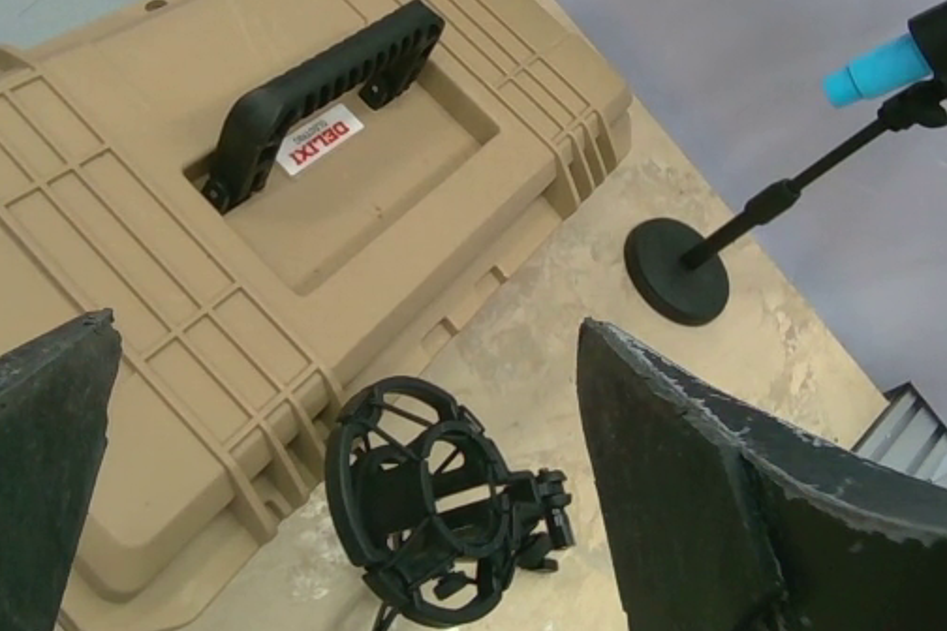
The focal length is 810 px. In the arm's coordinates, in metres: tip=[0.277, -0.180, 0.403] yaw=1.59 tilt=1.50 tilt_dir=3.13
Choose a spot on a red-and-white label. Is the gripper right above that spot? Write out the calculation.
Red-and-white label: at (342, 128)
Spot straight below the gripper: (178, 575)
Offset right in the picture ~ 0.051 m
Offset up in the picture ~ 0.224 m
Picture right, in the arm's axes = (cos(yaw), sin(yaw)) = (cos(1.59), sin(1.59)) = (-0.019, 1.000)
Picture up, in the arm's axes = (-sin(yaw), cos(yaw)) = (-1.000, -0.019)
Move = offset right * picture right + offset up * picture up = 0.051 * (-0.019, 1.000) + 0.224 * (-1.000, -0.019) = (-0.225, 0.047) m
New position = tip + move = (0.277, -0.180) + (-0.225, 0.047) = (0.052, -0.133) m
Distance to move = sqrt((-0.225)**2 + 0.047**2) = 0.230 m
Lined up (within 0.02 m)? 0.230 >= 0.02, so no
